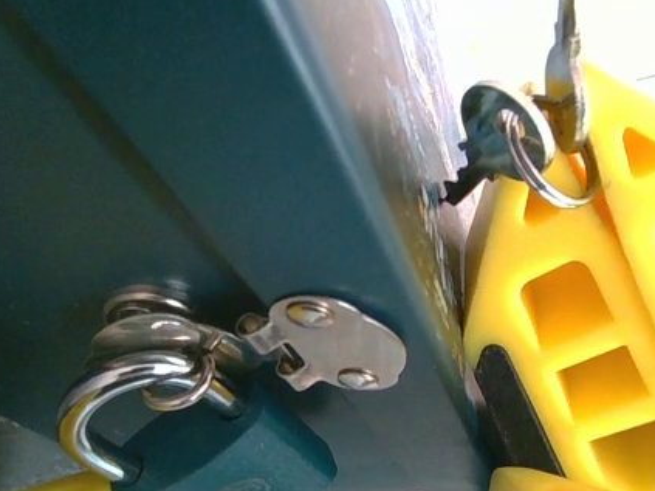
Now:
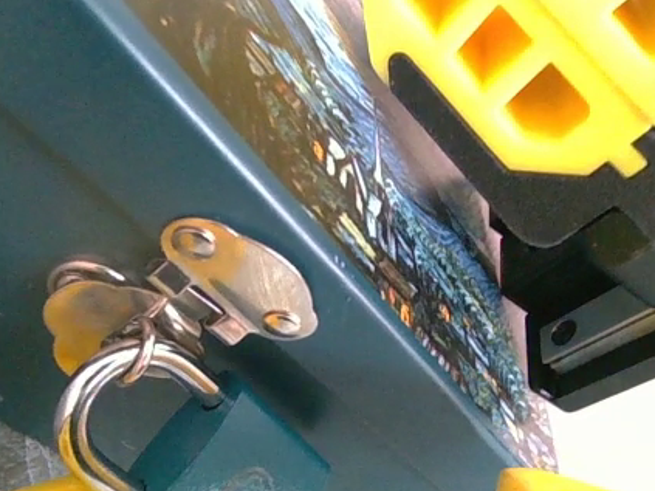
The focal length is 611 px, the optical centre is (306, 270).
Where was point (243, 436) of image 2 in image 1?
moved
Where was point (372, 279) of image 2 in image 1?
moved
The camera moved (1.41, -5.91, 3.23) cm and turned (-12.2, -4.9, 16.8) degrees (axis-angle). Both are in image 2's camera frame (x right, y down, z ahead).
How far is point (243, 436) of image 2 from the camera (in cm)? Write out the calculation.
Match in image 1: it moved, so can't triangulate
Depth ≈ 8.2 cm
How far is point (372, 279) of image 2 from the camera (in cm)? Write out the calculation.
Match in image 1: it moved, so can't triangulate
Depth ≈ 7.9 cm
